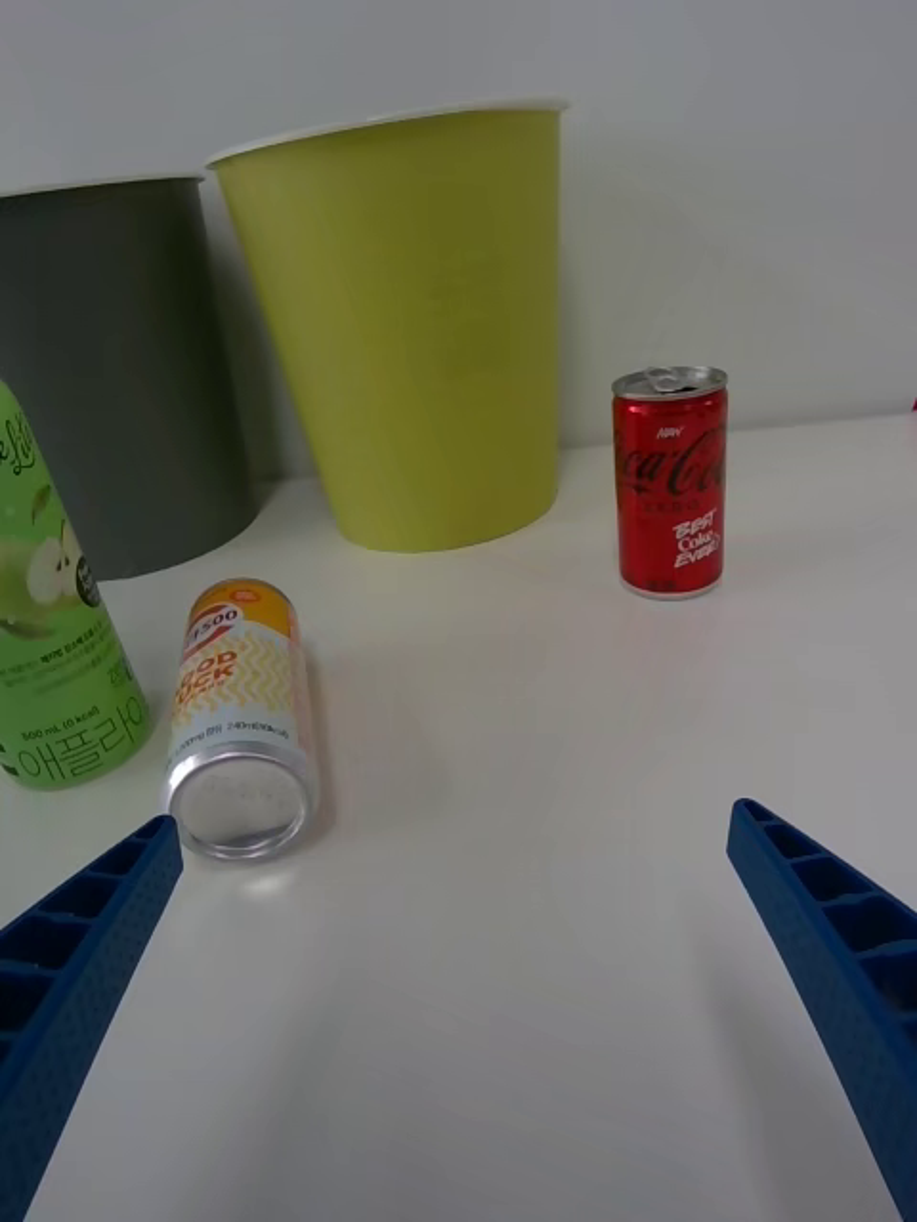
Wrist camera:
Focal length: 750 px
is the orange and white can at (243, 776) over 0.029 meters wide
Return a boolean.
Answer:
true
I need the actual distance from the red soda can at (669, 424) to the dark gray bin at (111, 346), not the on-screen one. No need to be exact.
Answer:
about 0.32 meters
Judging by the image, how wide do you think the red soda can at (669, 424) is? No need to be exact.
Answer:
about 0.05 meters
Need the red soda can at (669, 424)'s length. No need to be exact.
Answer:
about 0.11 meters
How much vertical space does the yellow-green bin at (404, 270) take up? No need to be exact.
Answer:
about 0.22 meters
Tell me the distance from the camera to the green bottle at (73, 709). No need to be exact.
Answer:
about 0.30 meters
